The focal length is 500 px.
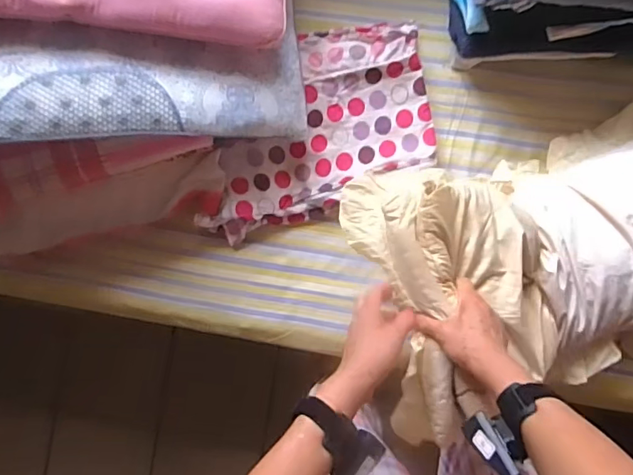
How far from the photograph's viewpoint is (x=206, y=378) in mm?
1437

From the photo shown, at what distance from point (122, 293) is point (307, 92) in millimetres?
511

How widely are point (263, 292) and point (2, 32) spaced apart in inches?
22.28

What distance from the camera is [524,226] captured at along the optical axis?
0.690 metres

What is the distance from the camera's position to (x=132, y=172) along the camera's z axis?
2.671 ft

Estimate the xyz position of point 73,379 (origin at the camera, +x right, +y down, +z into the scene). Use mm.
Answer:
(-648, 367, 1435)

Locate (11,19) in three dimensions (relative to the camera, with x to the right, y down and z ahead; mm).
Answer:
(-418, -303, 673)

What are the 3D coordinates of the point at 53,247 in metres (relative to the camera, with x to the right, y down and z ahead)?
(-0.466, 0.010, 0.921)

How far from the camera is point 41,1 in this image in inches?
26.03

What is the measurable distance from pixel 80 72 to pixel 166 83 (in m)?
0.118

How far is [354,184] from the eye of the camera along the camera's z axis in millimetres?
691

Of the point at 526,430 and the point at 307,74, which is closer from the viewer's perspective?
the point at 526,430

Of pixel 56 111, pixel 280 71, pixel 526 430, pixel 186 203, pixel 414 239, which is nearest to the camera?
pixel 526 430

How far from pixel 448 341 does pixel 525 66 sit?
48.9 centimetres

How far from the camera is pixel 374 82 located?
2.687 feet

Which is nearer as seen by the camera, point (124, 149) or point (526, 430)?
point (526, 430)

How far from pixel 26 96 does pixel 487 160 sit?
71.5cm

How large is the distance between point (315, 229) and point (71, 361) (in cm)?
92.8

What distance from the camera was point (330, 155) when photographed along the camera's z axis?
2.786ft

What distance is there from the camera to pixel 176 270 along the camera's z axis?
0.923 meters

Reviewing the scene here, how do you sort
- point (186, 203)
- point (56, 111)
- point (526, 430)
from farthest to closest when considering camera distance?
point (186, 203) → point (56, 111) → point (526, 430)

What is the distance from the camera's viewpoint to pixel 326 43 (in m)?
0.826

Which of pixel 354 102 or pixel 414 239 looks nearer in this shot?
pixel 414 239
